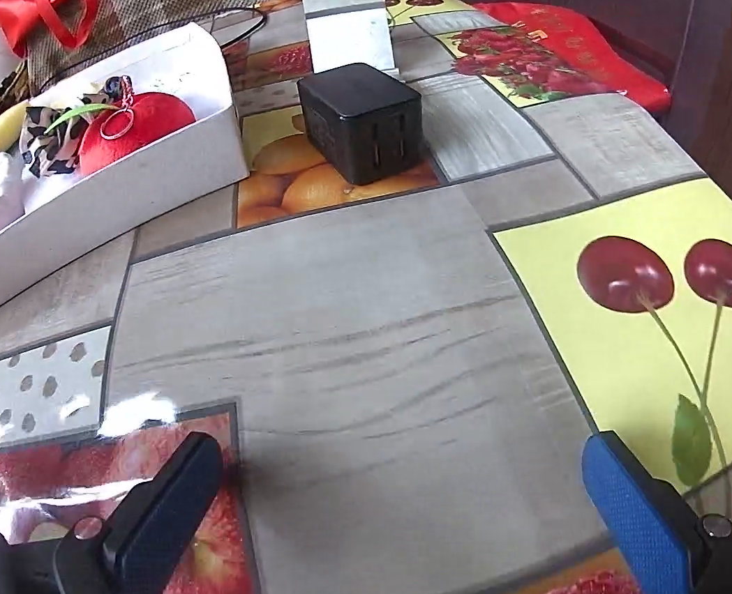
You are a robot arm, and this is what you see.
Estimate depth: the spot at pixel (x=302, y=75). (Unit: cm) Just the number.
28.7
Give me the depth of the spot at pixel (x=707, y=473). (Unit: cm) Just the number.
8.6
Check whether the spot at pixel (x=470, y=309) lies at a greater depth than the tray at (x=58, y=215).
No
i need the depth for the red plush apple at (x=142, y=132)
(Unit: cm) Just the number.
17.1
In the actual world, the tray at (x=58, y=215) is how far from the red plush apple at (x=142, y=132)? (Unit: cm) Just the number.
5.5
